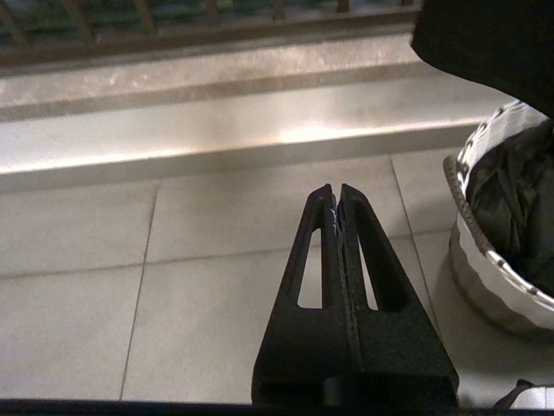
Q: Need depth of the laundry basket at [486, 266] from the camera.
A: 17.7 in.
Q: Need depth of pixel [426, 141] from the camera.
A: 34.6 in.
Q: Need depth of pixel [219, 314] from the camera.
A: 29.6 in.
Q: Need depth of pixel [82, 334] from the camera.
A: 30.2 in.
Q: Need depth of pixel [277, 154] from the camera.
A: 35.4 in.
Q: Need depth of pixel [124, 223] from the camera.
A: 35.3 in.
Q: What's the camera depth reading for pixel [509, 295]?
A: 17.6 in.
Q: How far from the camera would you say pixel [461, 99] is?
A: 31.6 in.
